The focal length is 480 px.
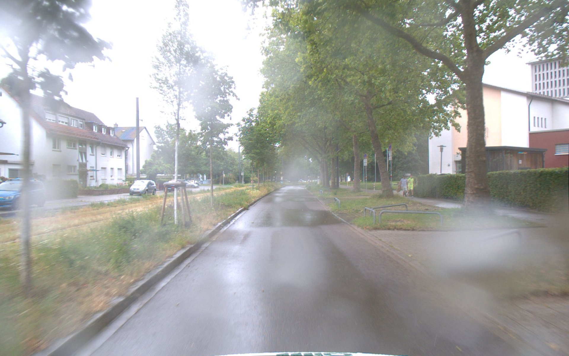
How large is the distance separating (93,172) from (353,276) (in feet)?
191

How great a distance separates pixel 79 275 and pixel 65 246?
4.38ft

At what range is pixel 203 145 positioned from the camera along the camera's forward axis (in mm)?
20516

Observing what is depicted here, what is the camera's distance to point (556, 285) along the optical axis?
614cm

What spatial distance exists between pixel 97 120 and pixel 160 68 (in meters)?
61.3

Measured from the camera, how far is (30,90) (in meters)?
5.24

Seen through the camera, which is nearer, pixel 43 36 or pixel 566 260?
pixel 43 36

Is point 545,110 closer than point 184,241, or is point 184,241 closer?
point 184,241

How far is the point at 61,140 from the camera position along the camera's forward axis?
51881mm

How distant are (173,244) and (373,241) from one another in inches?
196

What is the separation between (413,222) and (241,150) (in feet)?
112

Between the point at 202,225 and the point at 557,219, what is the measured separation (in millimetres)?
10509

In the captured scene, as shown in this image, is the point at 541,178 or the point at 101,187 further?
the point at 101,187

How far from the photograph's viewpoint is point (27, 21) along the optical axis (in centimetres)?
552

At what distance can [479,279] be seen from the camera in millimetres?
6640

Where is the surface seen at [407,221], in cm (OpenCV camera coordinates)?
(386, 143, 1560)

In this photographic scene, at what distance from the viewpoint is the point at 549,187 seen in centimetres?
1728

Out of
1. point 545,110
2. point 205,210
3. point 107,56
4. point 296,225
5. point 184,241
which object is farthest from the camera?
point 545,110

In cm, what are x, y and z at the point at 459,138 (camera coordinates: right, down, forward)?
(2690, -545, 7552)

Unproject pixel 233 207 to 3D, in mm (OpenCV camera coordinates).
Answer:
(-2492, 1404, 21591)

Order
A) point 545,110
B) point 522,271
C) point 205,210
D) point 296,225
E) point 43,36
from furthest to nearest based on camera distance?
point 545,110 > point 205,210 > point 296,225 > point 522,271 > point 43,36

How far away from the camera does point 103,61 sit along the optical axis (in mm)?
5756

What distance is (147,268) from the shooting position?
24.0ft
